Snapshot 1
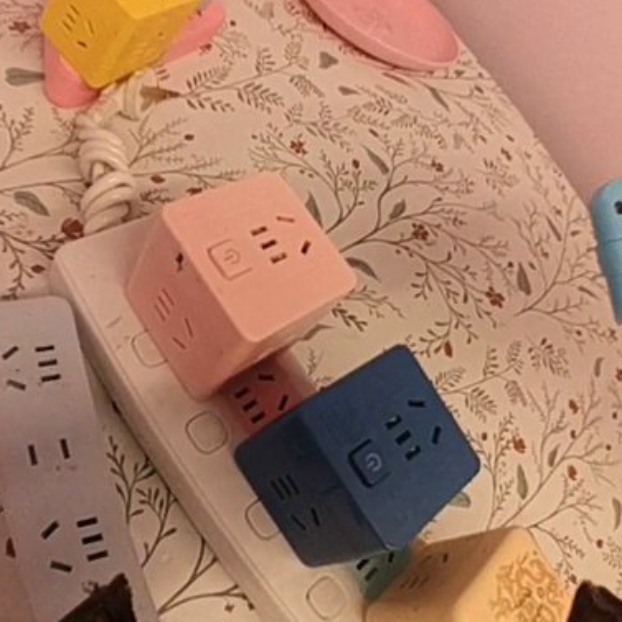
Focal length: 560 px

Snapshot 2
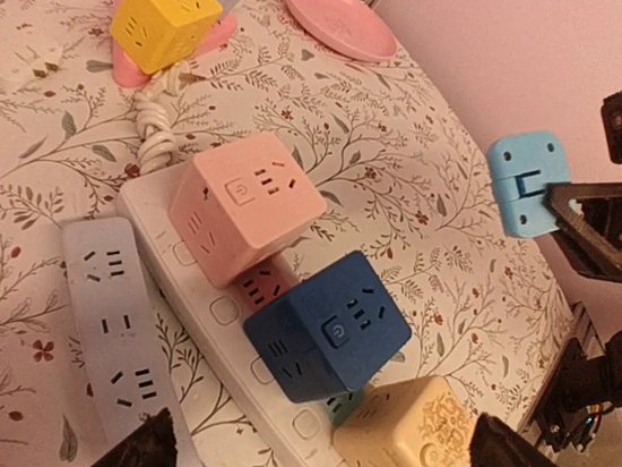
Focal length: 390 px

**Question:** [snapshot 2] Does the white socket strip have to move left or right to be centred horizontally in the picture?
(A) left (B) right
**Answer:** (B)

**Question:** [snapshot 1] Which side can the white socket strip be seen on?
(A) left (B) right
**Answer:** (A)

